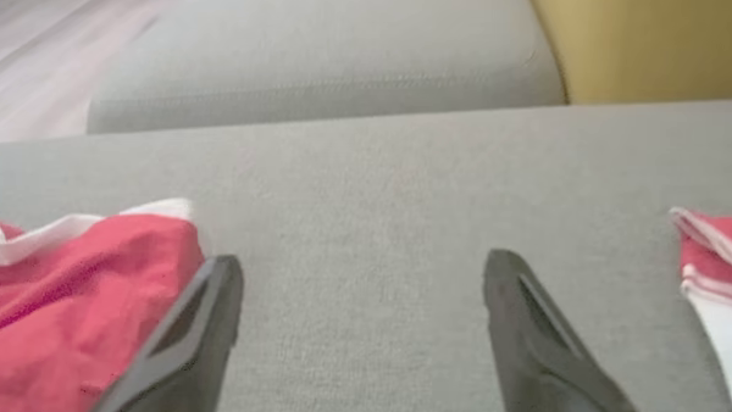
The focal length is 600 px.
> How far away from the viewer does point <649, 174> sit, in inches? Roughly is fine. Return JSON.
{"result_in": 14}
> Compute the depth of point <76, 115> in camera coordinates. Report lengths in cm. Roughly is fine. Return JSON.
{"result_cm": 151}
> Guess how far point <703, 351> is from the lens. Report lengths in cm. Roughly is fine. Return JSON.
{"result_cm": 25}
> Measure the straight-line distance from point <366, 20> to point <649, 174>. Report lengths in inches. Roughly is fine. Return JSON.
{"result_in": 18}
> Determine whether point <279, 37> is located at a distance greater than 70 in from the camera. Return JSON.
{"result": false}
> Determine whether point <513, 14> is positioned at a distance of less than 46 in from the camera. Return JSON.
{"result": true}
